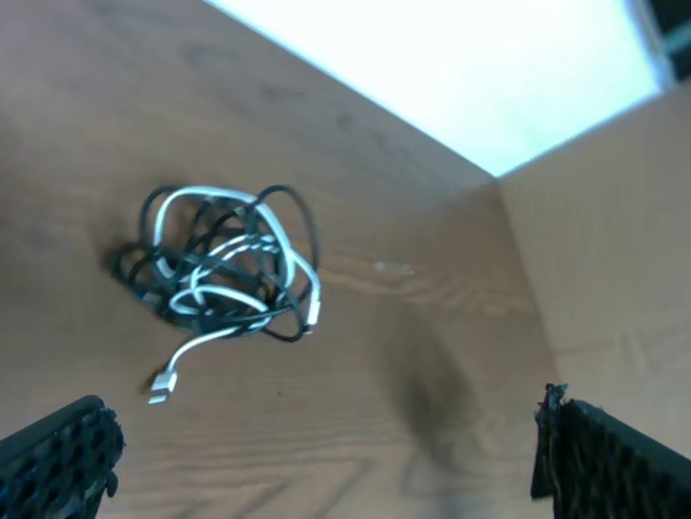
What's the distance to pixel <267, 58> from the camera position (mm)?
592
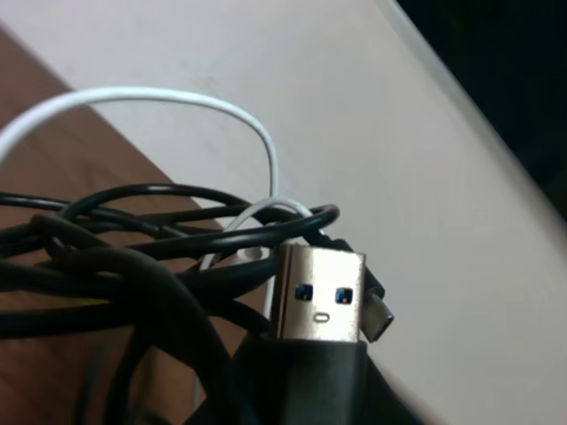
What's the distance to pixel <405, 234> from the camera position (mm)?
554
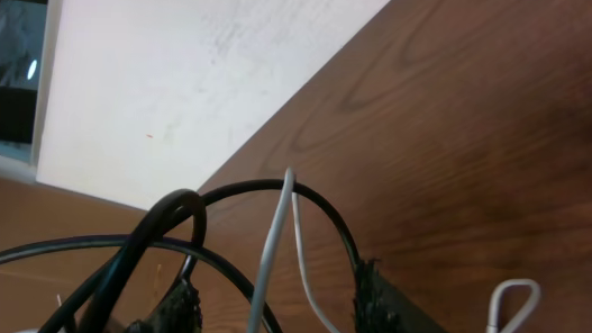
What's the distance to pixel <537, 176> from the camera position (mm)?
258
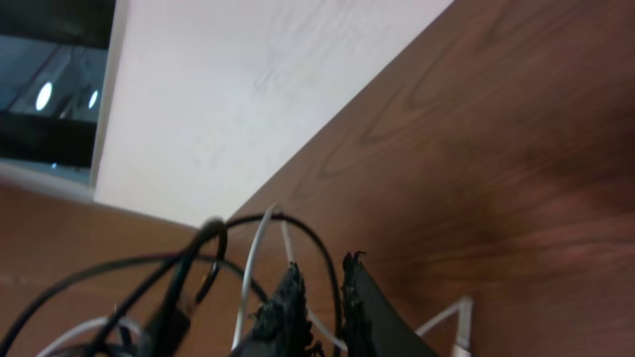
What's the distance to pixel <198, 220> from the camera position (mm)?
964
